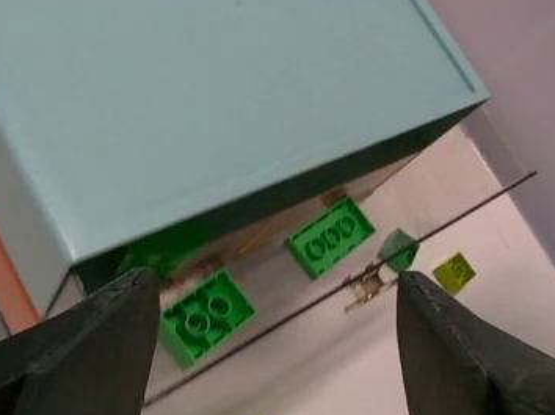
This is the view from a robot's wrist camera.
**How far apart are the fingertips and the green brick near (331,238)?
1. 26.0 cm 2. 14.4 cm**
1

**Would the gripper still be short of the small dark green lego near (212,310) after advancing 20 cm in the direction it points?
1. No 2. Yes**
1

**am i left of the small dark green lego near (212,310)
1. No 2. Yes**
1

